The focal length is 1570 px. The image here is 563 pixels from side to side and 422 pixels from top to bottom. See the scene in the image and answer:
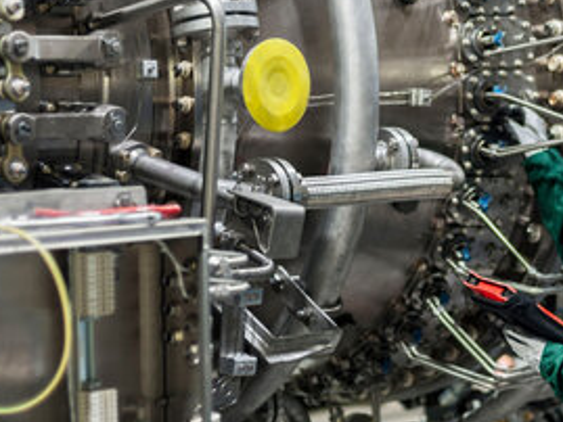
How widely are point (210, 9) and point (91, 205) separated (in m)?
0.38

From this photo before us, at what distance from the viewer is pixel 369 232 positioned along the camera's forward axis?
3.06 meters

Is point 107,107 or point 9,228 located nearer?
point 9,228

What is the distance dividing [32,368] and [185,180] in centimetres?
54

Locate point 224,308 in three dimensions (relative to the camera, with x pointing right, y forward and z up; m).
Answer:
(-0.08, 2.27, -0.14)

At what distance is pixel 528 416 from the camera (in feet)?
12.0

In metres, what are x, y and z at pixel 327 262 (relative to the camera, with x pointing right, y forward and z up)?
(0.08, 2.72, -0.09)

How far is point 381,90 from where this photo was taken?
3.03 metres

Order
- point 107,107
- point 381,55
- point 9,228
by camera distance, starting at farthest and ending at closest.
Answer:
1. point 381,55
2. point 107,107
3. point 9,228

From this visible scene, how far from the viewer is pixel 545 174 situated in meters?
3.12

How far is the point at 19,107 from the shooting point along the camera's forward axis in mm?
2317

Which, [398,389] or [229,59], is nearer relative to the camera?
[229,59]

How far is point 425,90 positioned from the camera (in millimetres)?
3055

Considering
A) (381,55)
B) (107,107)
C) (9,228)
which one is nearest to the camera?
(9,228)

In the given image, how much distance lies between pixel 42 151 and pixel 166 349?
20.1 inches

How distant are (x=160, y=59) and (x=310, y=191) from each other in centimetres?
32

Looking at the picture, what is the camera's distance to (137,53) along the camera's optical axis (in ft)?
8.12

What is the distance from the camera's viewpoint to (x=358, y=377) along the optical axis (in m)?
3.27

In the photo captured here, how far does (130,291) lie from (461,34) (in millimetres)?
1337

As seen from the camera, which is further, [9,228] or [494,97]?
[494,97]

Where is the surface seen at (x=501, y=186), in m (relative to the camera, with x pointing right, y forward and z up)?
(0.45, 3.22, 0.05)

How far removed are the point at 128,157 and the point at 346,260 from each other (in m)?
0.50

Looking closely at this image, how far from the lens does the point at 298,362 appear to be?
248 centimetres
